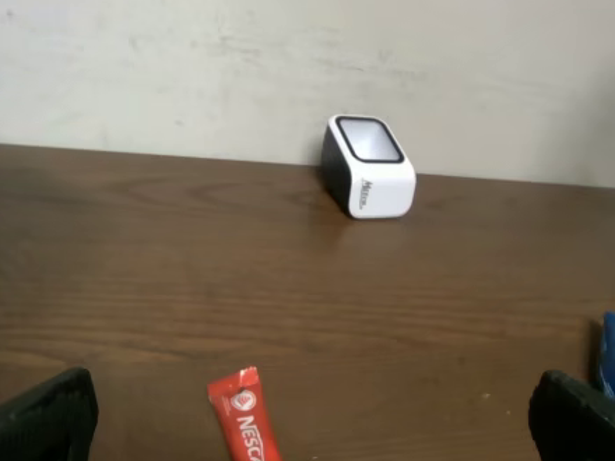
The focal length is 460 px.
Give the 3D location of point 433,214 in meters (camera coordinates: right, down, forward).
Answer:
(0.164, -0.021, 0.588)

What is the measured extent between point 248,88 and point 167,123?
112 millimetres

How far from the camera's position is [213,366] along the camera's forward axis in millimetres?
314

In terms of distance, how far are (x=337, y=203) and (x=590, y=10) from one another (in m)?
0.448

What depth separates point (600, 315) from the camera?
45.3 centimetres

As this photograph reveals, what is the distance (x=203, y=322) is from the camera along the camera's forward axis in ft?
1.144

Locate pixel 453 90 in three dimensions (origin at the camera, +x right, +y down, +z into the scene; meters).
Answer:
(0.206, -0.198, 0.638)

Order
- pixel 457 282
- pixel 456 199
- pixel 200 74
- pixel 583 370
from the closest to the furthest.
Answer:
pixel 583 370
pixel 457 282
pixel 200 74
pixel 456 199

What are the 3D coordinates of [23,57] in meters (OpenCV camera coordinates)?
(-0.317, -0.193, 0.506)

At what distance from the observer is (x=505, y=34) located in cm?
61.1

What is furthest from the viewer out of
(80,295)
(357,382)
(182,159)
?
(182,159)

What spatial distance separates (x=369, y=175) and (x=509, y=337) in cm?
22.0

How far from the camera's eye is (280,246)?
45.9 centimetres

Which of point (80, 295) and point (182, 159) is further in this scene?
point (182, 159)

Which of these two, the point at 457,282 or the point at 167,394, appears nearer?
the point at 167,394

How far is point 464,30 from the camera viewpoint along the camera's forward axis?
0.596 m

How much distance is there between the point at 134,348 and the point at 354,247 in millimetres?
246

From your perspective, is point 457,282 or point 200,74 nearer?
point 457,282

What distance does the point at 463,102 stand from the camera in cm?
65.1

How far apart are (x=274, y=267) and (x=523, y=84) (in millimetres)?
482

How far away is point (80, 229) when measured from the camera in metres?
0.422

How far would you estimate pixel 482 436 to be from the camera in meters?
0.303

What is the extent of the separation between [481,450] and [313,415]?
0.112 m
